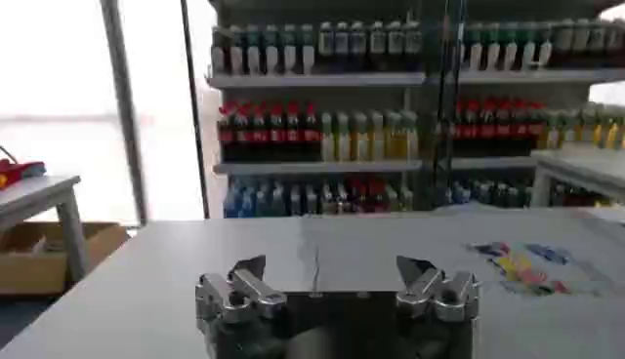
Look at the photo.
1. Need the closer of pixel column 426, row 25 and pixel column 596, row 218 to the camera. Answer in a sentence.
Of pixel column 426, row 25 and pixel column 596, row 218, the camera is closer to pixel column 596, row 218.
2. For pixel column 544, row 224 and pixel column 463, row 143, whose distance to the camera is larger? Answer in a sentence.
Seen from the camera, of pixel column 544, row 224 and pixel column 463, row 143 the further one is pixel column 463, row 143.
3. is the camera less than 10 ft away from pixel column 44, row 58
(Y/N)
Y
